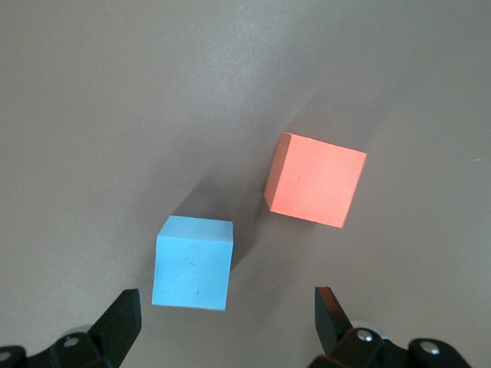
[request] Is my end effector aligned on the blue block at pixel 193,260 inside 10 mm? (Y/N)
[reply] N
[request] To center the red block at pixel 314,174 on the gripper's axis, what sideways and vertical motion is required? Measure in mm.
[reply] Shift 63 mm right and 60 mm up.
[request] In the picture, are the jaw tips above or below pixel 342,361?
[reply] In the picture, the jaw tips are above pixel 342,361.
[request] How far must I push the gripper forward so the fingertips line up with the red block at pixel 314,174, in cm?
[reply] It's 7.0 cm.
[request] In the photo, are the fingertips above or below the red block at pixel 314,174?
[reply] In the photo, the fingertips are below the red block at pixel 314,174.
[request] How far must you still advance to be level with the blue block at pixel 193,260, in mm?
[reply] Something like 73 mm.
